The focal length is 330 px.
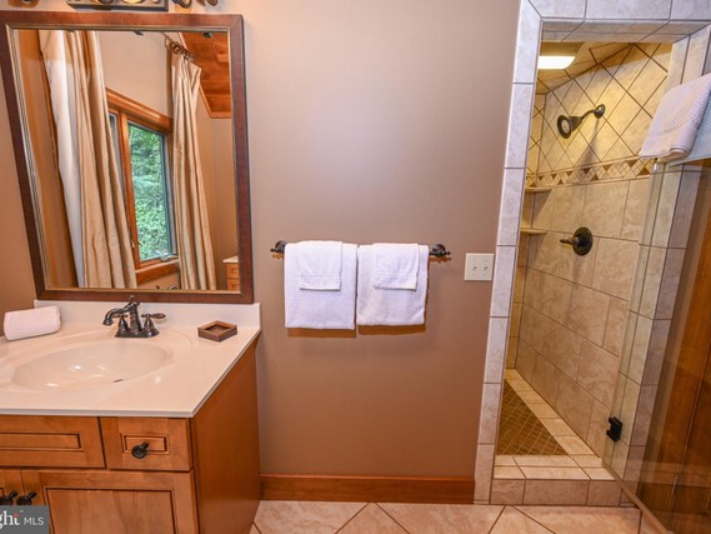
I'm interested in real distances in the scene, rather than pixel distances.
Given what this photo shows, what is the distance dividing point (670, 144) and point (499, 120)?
567 millimetres

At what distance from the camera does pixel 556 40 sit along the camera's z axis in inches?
48.0

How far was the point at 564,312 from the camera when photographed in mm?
1994

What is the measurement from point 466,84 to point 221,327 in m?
1.26

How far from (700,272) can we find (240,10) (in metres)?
1.90

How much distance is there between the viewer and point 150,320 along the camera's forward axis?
1256mm

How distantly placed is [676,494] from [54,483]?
2.13m

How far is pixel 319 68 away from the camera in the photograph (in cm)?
119

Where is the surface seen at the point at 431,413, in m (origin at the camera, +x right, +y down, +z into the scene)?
(0.33, 0.63, 1.43)

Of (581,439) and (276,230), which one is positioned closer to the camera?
(276,230)

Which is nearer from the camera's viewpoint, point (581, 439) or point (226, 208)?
point (226, 208)

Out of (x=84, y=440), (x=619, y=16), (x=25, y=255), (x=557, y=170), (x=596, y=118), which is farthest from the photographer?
(x=557, y=170)

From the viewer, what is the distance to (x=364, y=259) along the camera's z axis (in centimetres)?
125

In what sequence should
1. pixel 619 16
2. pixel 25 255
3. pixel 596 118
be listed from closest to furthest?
pixel 619 16, pixel 25 255, pixel 596 118

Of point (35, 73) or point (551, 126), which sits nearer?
point (35, 73)

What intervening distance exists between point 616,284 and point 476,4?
54.3 inches

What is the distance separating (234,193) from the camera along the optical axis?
1.26 m

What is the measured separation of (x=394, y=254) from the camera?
1225mm

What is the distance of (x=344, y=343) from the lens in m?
1.39

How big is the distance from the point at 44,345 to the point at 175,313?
0.40 m

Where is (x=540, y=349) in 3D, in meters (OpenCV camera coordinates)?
(1.26, 0.56, 2.24)

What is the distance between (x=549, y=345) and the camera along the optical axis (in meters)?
2.14

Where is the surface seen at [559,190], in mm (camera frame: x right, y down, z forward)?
(1288, -481, 2076)
